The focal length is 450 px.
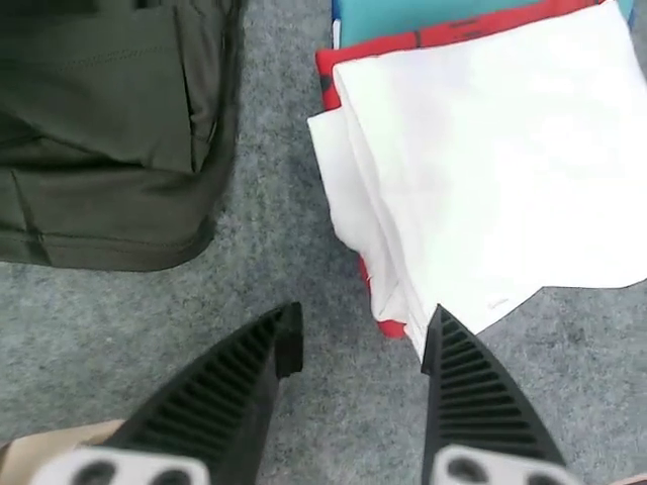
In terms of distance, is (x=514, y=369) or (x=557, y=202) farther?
(x=514, y=369)

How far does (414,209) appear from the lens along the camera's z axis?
0.655 ft

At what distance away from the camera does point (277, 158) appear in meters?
0.252

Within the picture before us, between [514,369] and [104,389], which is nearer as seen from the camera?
[104,389]

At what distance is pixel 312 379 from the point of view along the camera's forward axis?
0.247m

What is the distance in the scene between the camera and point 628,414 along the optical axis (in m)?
0.309

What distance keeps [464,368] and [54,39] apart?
228mm

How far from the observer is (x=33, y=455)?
23.0 cm

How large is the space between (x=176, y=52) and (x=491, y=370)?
7.75 inches

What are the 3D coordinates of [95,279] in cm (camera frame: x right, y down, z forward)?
(-12.0, 1.8, 23.2)

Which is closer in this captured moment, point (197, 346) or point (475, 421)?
point (475, 421)

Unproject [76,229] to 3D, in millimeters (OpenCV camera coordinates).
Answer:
(-123, -6, 220)

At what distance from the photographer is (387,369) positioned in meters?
0.262

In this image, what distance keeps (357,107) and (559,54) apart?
0.111 metres

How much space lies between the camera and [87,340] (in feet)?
0.757

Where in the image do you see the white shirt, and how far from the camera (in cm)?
[485,152], 21.4 cm

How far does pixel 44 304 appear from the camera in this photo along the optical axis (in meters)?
0.227

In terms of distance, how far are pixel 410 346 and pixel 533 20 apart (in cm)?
18.7
